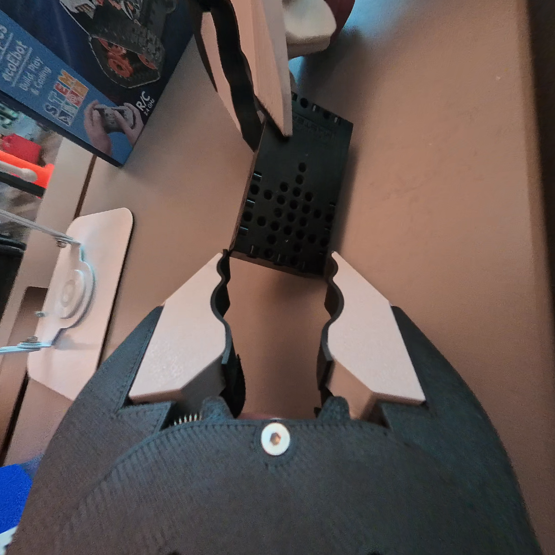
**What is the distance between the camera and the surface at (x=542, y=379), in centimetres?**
10 cm

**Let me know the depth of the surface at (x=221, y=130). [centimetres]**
24 cm

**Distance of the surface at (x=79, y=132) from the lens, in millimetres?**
275 mm

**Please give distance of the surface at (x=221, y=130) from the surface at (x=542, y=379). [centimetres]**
30 cm

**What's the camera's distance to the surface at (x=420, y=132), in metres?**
0.15 m

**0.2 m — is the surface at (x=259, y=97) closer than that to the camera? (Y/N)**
Y

